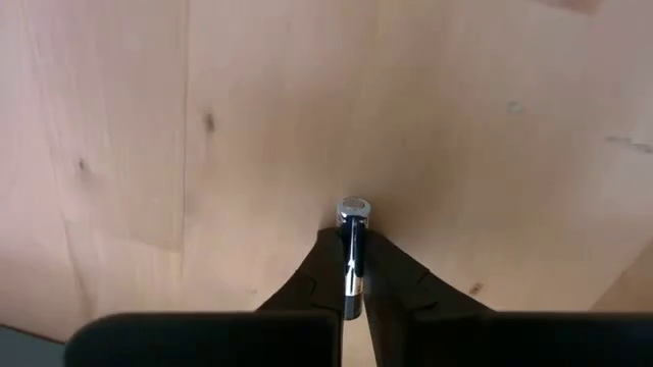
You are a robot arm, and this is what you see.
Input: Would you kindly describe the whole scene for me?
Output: Two black gripper fingers reach in from the bottom of the view and close around a slim, shiny cylindrical object with a silvery end. Behind them is a pale wooden surface with a few dark knots and marks. The rest of the surface is mostly clear.
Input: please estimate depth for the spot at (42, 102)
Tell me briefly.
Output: Depth: 9 cm.
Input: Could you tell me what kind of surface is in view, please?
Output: It is a light-coloured wooden surface with visible grain and knots.
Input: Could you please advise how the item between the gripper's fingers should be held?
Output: Gently but firmly, by its sides.
